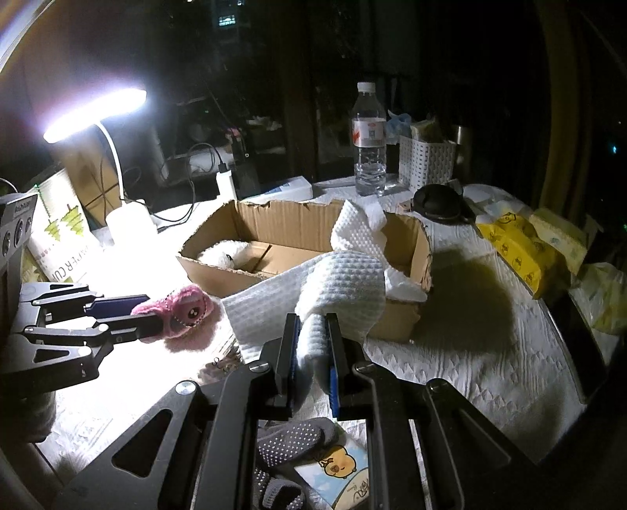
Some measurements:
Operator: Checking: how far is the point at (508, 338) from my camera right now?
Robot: 18.3cm
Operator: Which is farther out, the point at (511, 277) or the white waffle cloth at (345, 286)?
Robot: the point at (511, 277)
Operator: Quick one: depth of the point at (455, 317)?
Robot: 22.0cm
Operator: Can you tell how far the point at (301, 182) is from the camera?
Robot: 46.9cm
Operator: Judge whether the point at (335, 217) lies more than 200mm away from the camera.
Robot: yes
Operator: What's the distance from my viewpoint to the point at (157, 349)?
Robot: 21.4cm
